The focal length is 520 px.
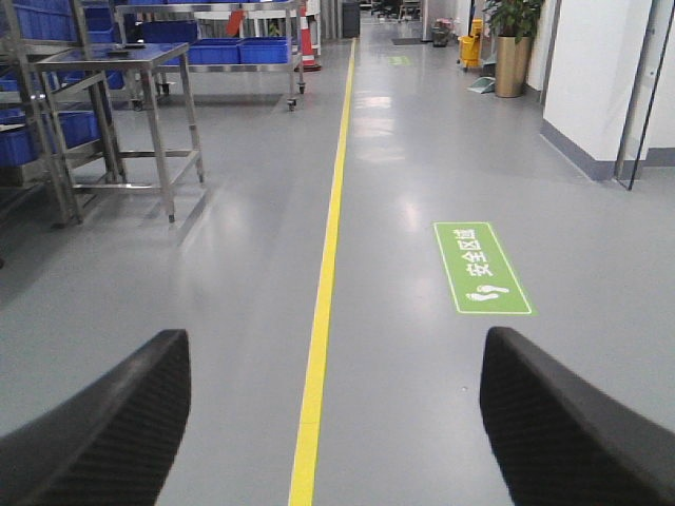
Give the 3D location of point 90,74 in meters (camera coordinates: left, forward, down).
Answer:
(1.219, 2.591, -0.816)

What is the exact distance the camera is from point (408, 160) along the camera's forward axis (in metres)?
3.426

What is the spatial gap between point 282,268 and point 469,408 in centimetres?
100.4

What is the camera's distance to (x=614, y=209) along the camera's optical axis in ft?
8.824

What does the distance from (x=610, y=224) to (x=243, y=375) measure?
1.929 metres

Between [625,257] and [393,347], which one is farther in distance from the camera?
[625,257]

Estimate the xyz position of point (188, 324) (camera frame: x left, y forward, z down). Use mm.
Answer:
(529, 1861, 306)

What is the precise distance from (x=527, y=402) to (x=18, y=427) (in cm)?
170.1

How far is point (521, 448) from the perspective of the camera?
10.0cm

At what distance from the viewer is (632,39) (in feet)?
9.066

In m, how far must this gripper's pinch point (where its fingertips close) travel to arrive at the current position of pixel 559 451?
0.051

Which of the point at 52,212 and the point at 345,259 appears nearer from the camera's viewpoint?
the point at 345,259

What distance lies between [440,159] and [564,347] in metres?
1.930

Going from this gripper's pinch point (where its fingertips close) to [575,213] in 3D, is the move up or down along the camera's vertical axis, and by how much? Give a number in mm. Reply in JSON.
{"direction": "up", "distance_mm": 159}

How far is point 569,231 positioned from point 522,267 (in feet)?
1.503

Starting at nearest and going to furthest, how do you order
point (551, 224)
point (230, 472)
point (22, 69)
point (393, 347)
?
point (230, 472), point (393, 347), point (22, 69), point (551, 224)

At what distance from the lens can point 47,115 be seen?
2.174 m

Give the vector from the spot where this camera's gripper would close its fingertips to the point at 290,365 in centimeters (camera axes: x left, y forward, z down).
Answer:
(14.6, 153.7, 37.4)

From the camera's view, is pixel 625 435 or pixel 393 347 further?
pixel 393 347

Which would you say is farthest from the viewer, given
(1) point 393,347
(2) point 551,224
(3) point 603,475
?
(2) point 551,224

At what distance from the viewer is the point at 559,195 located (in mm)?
2871

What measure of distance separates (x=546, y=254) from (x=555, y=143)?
1.691 m

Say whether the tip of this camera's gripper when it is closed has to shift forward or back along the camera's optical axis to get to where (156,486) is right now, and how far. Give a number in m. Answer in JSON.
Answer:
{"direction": "back", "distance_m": 0.020}

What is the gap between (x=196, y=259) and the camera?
2.282 m

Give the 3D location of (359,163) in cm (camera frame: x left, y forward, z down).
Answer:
(-14.6, 337.5, -48.6)

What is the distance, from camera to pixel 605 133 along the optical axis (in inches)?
117.21

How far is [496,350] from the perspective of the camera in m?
0.110
